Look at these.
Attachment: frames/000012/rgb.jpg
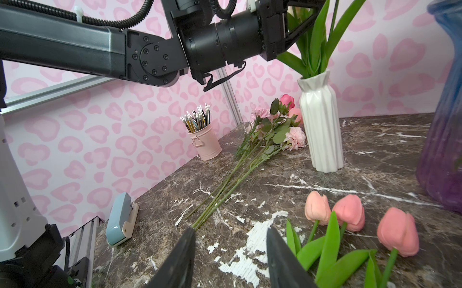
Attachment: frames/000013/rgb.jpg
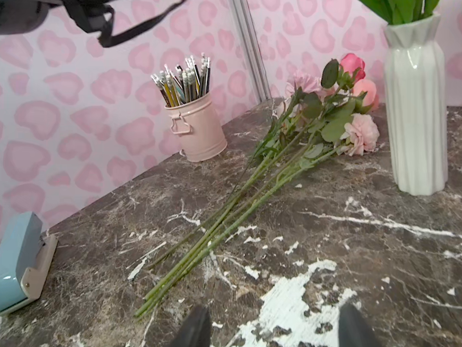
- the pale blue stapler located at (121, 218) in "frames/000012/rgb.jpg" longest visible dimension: 13.7 centimetres
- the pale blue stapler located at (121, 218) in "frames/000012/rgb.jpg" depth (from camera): 40.5 centimetres
